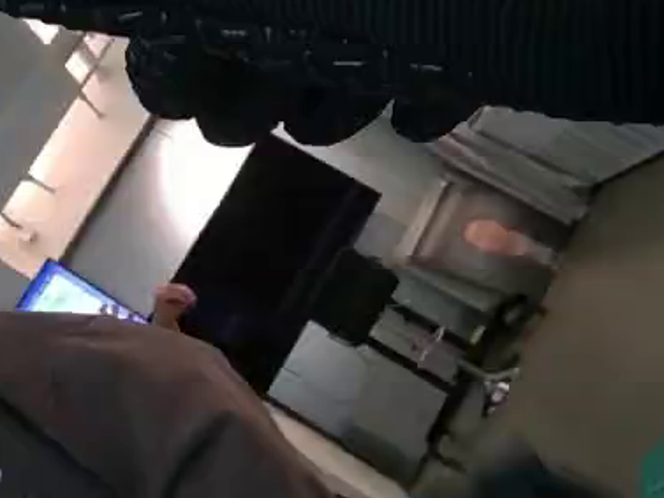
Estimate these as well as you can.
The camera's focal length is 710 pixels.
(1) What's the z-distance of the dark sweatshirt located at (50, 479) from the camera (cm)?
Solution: 54.1 cm
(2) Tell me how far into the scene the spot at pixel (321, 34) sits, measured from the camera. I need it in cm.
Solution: 7.6 cm
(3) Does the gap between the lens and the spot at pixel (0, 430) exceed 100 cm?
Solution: no
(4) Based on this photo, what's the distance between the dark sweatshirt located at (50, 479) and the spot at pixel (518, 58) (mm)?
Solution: 563 mm
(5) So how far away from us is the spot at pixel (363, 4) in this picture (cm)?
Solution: 7.3 cm
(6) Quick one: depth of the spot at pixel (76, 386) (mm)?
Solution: 556 mm
